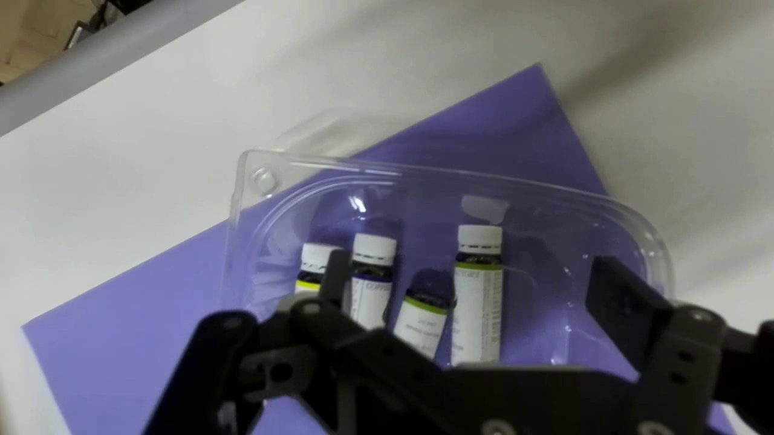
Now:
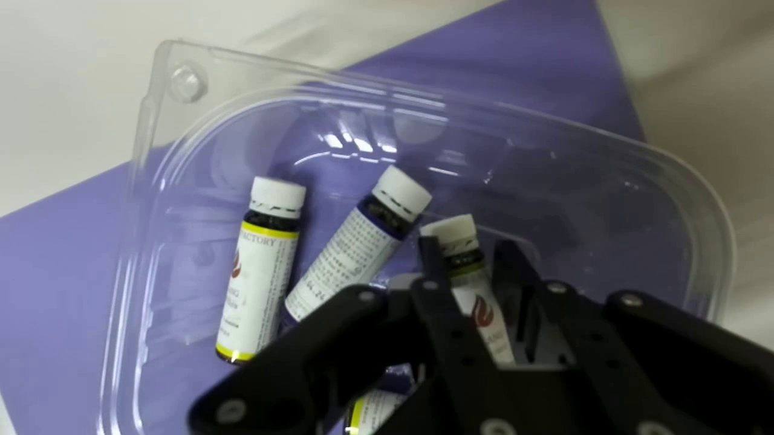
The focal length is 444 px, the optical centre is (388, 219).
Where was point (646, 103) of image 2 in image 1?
[602, 155]
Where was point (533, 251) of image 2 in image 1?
[532, 277]
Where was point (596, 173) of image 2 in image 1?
[572, 211]
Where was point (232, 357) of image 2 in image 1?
hidden
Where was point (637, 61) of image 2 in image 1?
[591, 125]
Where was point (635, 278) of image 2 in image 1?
hidden
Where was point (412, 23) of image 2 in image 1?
[417, 110]
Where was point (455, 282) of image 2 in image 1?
moved
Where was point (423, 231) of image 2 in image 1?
moved
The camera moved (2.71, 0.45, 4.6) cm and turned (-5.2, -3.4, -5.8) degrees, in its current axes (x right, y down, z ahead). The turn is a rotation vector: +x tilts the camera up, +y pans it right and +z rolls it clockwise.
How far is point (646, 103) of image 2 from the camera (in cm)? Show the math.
Match in image 1: (602, 155)
Lens distortion: small
With the camera's turn undone = (602, 155) rotated by (5.2, 3.4, 5.8) degrees = (647, 135)
Parallax in y = 135 - 103 = 32 px
Pixels from centre = 135 - 219 = -84 px
Depth = (focal length * move down - pixels from centre * move ahead) / parallax = (444 * 0.45 - (-84) * 4.6) / 32 = (199.8 - (-386.4)) / 32 = 586.2 / 32 = 18.3 cm
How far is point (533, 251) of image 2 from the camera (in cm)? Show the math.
Match in image 1: (532, 277)
Lens distortion: small
With the camera's turn undone = (532, 277) rotated by (5.2, 3.4, 5.8) degrees = (556, 253)
Parallax in x = 556 - 533 = 23 px
Pixels from centre = 556 - 388 = 168 px
Depth = (focal length * move right - pixels from centre * move ahead) / parallax = (444 * 2.71 - 168 * 4.6) / 23 = (1203.24 - 772.8) / 23 = 430.44 / 23 = 18.7 cm
